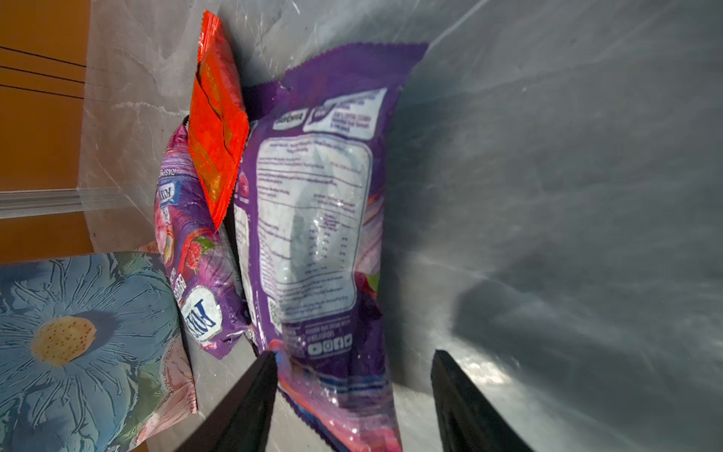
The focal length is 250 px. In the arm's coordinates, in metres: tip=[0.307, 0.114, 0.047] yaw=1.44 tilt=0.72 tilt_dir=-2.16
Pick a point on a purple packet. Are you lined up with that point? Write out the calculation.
Purple packet: pixel (313, 219)
Where the gripper would land if lowered vertically: (350, 363)
Error right in the image ≈ -0.009 m
Error up in the image ≈ 0.051 m
Image right, in the arm's axes = (cos(yaw), sin(yaw)) = (cos(1.44), sin(1.44)) = (0.130, 0.991)
Image up, in the arm's axes = (-sin(yaw), cos(yaw)) = (-0.991, 0.130)
Move = error right × image right + error up × image up = -0.009 × (0.130, 0.991) + 0.051 × (-0.991, 0.130) = (-0.052, -0.002) m
Goal = tip + move = (0.307, 0.114) + (-0.052, -0.002) = (0.255, 0.112) m
Length of the move = √((-0.052)² + (-0.002)²) = 0.052 m
Lined up (within 0.02 m)? 0.052 ≥ 0.02, so no
